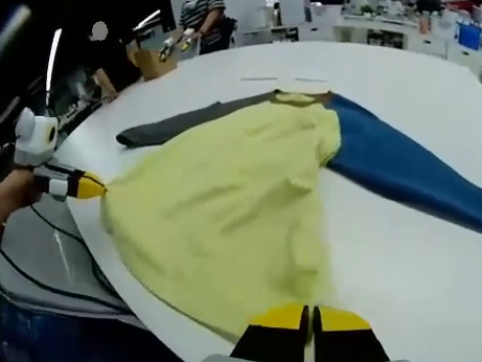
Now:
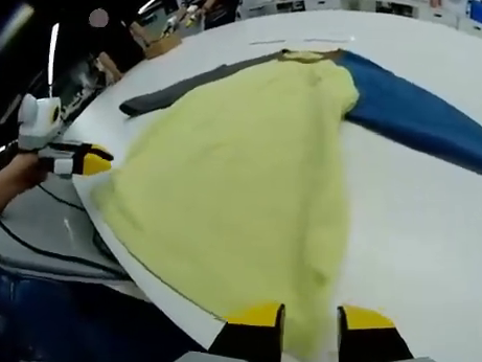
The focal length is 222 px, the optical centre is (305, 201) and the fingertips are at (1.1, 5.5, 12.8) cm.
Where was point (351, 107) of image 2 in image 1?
[333, 155]
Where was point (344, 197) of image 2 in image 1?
[326, 241]
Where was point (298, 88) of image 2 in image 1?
[287, 133]
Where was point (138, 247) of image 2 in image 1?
[136, 267]
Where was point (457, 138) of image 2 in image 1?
[432, 187]
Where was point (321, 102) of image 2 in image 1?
[307, 148]
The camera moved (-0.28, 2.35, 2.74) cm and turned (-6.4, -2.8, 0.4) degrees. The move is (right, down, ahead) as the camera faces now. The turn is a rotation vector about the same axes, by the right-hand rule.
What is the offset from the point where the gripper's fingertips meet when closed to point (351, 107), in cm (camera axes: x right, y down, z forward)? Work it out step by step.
Same point in image 1: (333, 155)
Lens distortion: too large to triangulate
Depth by eye ~ 23.1 cm
Right of the camera ~ 5.2 cm
Down from the camera ~ -10.6 cm
From the fingertips = (right, down, depth) - fingertips = (5.2, -10.6, 23.1) - (1.1, 5.5, 12.8) = (4.1, -16.1, 10.3) cm
Between the fingers? no
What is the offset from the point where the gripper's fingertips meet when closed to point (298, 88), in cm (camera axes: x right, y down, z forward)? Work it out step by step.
Same point in image 1: (287, 133)
Lens distortion: too large to triangulate
Depth by eye ~ 27.8 cm
Right of the camera ~ -0.9 cm
Down from the camera ~ -15.7 cm
From the fingertips = (right, down, depth) - fingertips = (-0.9, -15.7, 27.8) - (1.1, 5.5, 12.8) = (-2.0, -21.2, 15.0) cm
Between the fingers? no
